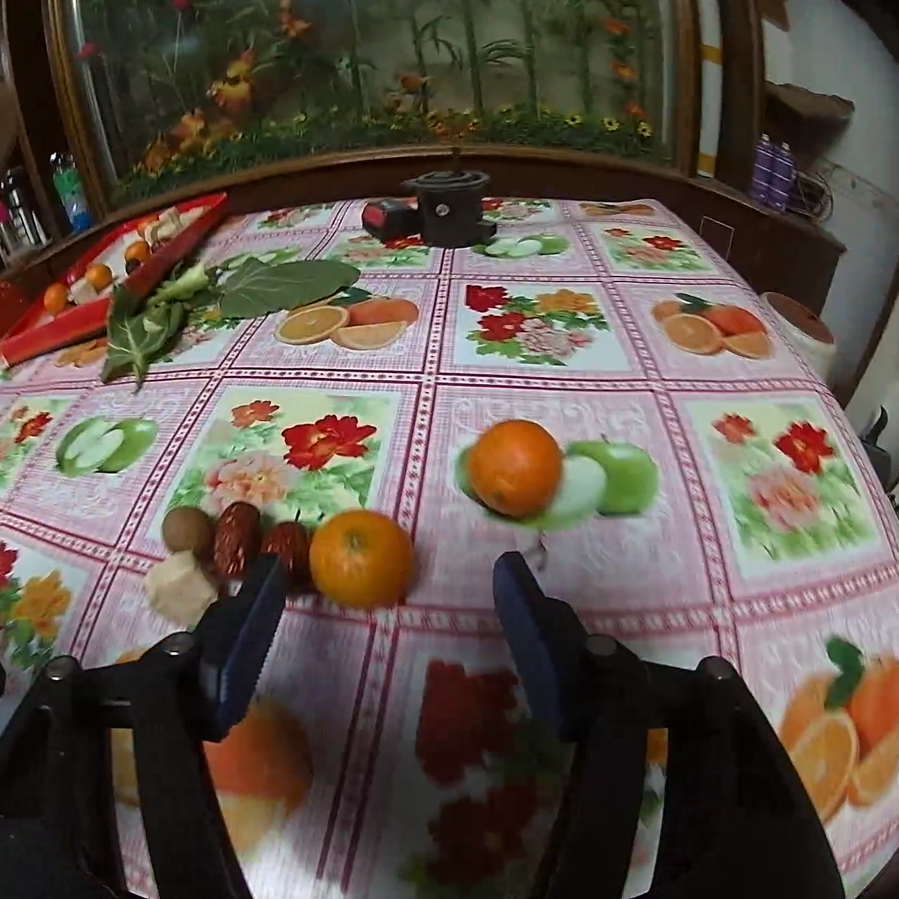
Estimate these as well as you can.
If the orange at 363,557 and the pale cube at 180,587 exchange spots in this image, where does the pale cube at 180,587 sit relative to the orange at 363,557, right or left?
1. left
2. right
2
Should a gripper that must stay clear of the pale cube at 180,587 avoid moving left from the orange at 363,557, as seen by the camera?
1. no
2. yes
2
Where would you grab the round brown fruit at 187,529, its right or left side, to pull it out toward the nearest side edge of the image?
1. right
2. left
2
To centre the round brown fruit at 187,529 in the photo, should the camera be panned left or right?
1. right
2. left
2
